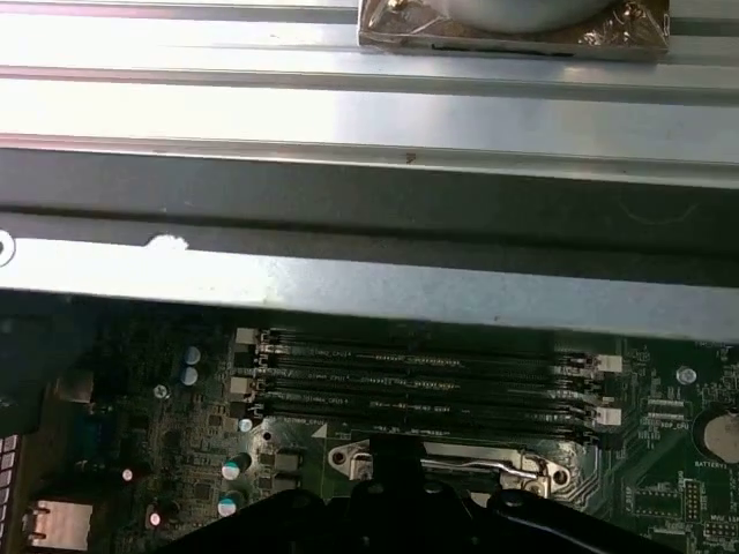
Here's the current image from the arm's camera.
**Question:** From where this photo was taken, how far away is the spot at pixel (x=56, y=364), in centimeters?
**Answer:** 15.4

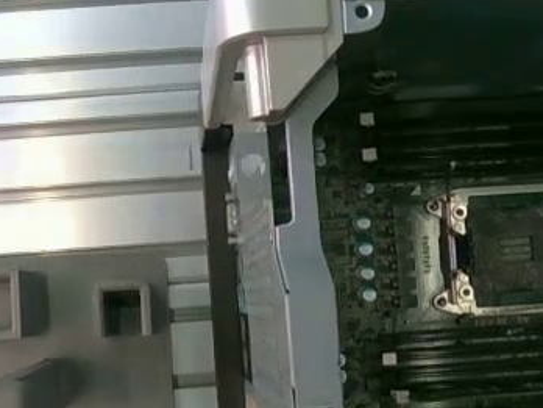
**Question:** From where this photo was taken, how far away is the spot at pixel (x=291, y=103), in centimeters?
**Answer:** 22.3

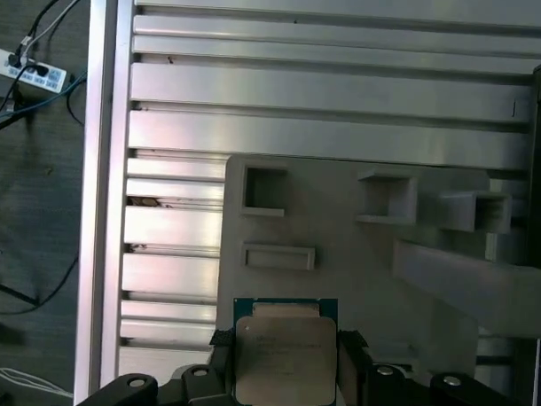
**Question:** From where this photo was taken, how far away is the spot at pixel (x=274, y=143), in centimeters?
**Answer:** 29.0

